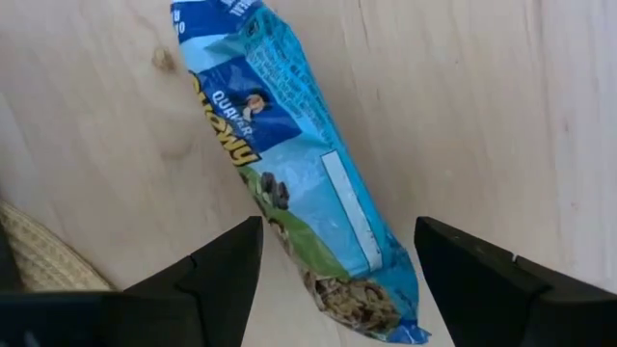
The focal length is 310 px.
The distance from the camera to the spot at [441, 49] exceeds that to the spot at [507, 253] by 1.1 in.
In the real scene, the spot at [118, 267] and the spot at [61, 25] are separated by 3.4 in, point to point.
Comparing how far the spot at [415, 280] and the spot at [133, 200] are from the camera, the farther is the spot at [133, 200].
From the lens, the spot at [118, 267] is about 4.6 in away.
